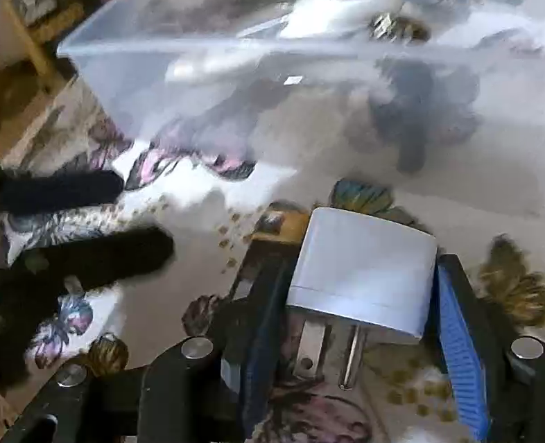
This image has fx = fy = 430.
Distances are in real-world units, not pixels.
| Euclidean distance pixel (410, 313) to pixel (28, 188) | 15.3 cm |
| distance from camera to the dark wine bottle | dark wine bottle not visible |
